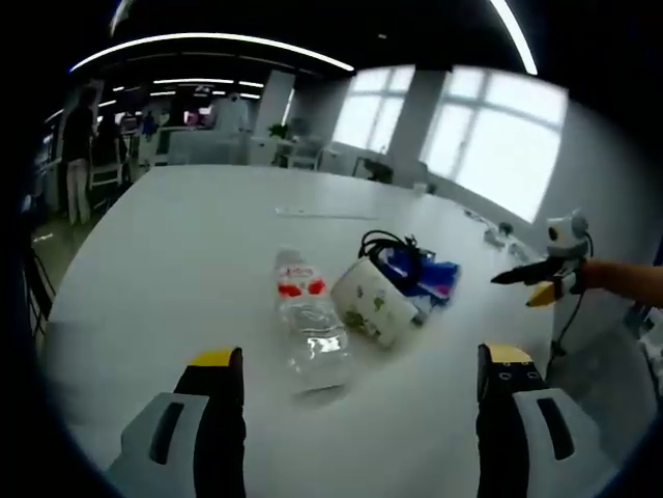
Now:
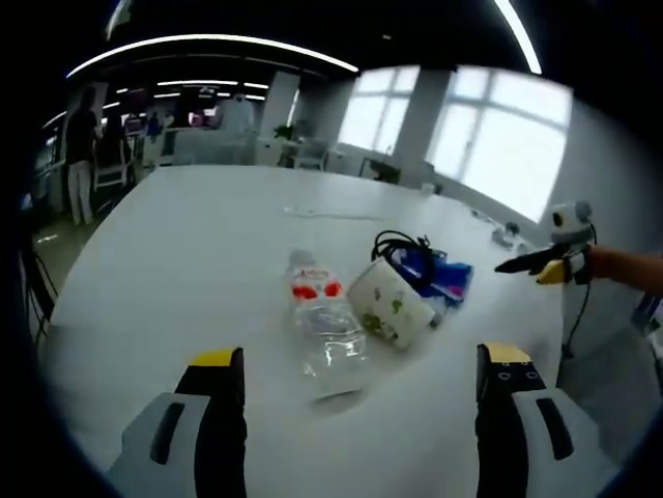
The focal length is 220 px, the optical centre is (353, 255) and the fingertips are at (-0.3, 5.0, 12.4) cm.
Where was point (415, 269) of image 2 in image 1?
[402, 268]
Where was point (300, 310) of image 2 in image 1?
[285, 307]
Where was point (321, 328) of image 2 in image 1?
[304, 324]
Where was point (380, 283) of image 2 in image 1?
[363, 282]
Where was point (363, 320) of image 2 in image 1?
[345, 317]
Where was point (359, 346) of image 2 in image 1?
[341, 342]
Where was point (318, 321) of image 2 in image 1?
[301, 317]
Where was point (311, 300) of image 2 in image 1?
[295, 297]
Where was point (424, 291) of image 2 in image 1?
[410, 290]
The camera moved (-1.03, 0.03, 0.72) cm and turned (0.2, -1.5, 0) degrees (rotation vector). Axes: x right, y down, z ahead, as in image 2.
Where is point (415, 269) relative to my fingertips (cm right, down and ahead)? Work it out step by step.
Match in image 1: (402, 268)
Lens distortion: small
Corrected for the turn = (402, 268) rotated by (-0.2, 1.5, 0) degrees = (408, 269)
Disparity in x = 408 - 415 = -7 px, too small to triangulate
Estimated depth: about 34.9 cm
Right of the camera: about 10.1 cm
Down from the camera: about 2.2 cm
Offset = (right, down, depth) - fingertips = (10.1, 2.2, 34.9) - (-0.3, 5.0, 12.4) = (10.4, -2.8, 22.5) cm
Between the fingers? no
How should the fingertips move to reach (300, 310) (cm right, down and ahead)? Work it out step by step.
Match in image 1: (285, 307)
Lens distortion: small
Corrected for the turn = (285, 307) rotated by (-0.2, 1.5, 0) degrees = (291, 307)
Disparity in x = 291 - 300 = -9 px, too small to triangulate
Estimated depth: about 17.3 cm
Right of the camera: about -4.3 cm
Down from the camera: about 4.5 cm
Offset = (right, down, depth) - fingertips = (-4.3, 4.5, 17.3) - (-0.3, 5.0, 12.4) = (-4.0, -0.5, 4.9) cm
Between the fingers? no
